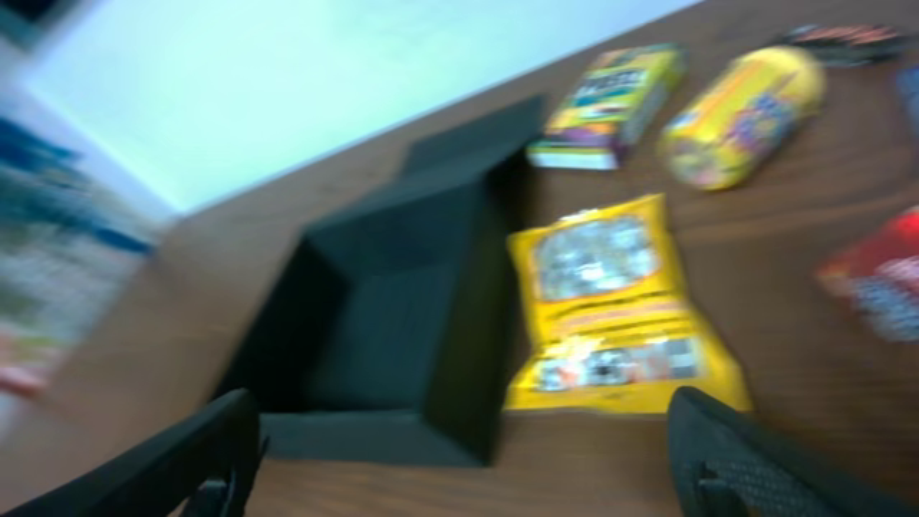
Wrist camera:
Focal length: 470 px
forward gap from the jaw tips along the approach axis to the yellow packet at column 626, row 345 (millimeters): 138
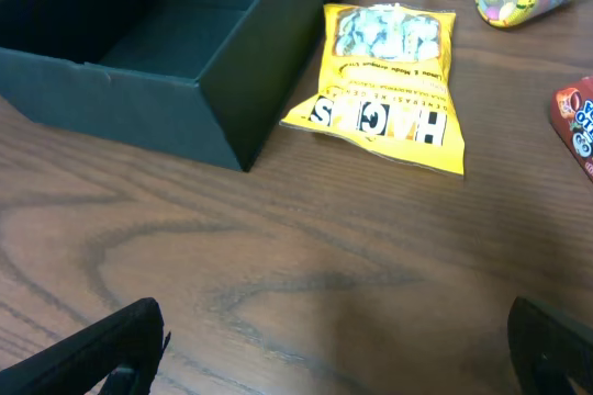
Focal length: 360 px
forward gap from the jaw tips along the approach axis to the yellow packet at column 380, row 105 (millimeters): 158
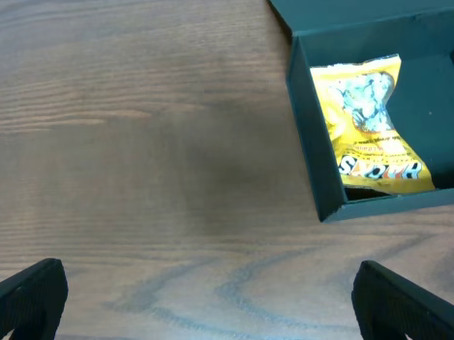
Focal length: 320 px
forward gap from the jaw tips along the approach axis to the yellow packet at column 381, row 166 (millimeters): 203
